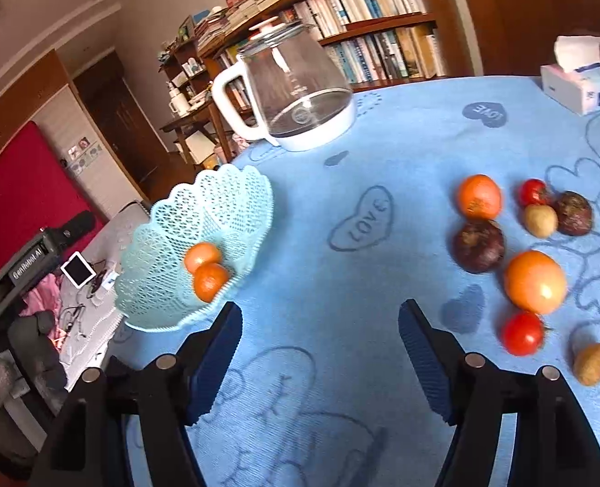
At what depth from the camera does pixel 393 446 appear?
0.124 m

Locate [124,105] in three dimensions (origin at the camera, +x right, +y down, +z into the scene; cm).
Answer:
(-348.1, -260.0, 420.0)

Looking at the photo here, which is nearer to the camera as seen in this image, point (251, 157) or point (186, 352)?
point (186, 352)

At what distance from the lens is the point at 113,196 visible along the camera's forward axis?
3063 mm

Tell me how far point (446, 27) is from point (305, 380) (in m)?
1.077

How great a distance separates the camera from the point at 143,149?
467.5 centimetres

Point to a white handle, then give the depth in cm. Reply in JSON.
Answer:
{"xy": [222, 98], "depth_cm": 39.0}

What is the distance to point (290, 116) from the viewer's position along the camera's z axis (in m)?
0.371

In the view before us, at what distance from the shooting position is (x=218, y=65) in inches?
65.40

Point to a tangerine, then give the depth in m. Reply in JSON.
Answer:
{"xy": [479, 196], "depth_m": 0.176}

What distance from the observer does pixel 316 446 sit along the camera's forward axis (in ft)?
0.466

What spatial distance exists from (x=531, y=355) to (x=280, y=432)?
16.7 cm

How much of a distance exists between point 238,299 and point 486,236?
0.715ft

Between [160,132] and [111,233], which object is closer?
[111,233]

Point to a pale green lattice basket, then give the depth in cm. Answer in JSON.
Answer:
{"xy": [162, 259], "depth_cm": 33.3}

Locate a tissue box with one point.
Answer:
[583,83]

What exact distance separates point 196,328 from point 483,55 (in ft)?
4.113

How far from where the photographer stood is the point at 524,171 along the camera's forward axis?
19.7 centimetres

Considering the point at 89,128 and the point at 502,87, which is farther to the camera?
the point at 89,128

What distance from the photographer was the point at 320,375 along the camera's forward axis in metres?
0.177

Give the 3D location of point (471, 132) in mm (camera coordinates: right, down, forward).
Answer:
(201, -132, 269)
